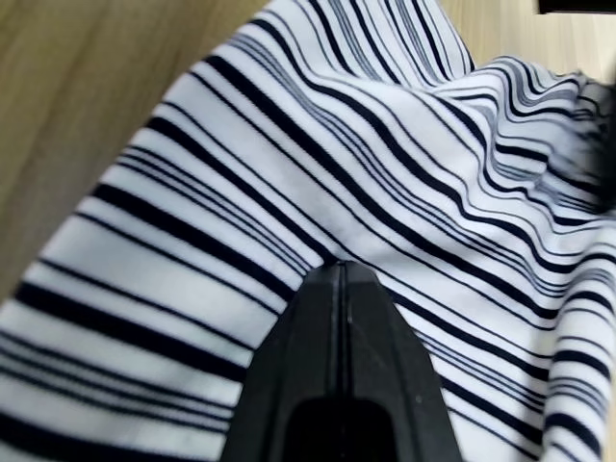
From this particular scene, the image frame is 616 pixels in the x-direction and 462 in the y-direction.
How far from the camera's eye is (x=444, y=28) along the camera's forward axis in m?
0.140

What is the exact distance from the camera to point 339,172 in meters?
0.094

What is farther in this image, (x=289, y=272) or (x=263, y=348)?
(x=289, y=272)

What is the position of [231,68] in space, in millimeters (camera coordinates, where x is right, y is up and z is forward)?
(-24, 52, 85)

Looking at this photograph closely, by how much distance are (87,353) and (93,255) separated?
0.023 m

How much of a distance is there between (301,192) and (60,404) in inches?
3.10

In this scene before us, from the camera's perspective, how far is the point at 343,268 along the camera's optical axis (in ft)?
0.264

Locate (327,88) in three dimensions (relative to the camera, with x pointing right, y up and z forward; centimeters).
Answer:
(0.4, 5.2, 9.5)

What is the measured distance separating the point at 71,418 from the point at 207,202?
5.9cm

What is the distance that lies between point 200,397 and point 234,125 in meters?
0.074

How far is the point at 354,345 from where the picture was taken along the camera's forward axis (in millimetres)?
60

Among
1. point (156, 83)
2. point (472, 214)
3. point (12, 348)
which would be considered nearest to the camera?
point (12, 348)

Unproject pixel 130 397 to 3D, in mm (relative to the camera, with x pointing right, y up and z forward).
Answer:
(-45, -36, 71)

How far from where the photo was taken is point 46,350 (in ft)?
0.213

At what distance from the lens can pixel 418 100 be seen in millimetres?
107

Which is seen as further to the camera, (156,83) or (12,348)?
(156,83)

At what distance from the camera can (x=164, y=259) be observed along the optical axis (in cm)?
7.5

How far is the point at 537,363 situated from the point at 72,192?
16.8 centimetres

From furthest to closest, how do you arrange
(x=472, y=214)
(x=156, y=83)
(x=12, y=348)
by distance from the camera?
(x=472, y=214)
(x=156, y=83)
(x=12, y=348)

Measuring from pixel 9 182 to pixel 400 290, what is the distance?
0.377 ft

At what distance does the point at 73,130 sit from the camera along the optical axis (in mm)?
79

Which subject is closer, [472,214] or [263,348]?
[263,348]

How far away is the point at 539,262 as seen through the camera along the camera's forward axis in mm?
132
